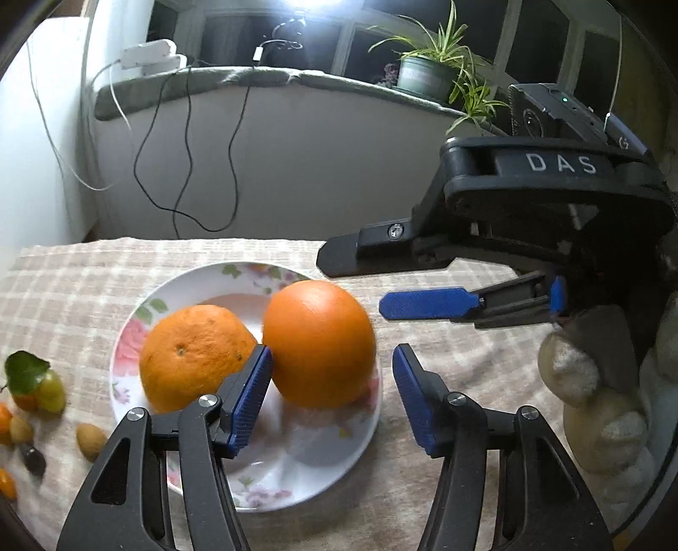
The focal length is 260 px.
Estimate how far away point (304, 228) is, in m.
0.609
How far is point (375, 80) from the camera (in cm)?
92.2
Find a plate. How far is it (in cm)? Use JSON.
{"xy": [300, 450], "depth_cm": 12.7}
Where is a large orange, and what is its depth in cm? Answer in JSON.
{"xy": [318, 335], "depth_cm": 12.2}
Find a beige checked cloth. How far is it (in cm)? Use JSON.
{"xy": [389, 492], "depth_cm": 12.4}
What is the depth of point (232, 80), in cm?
33.1
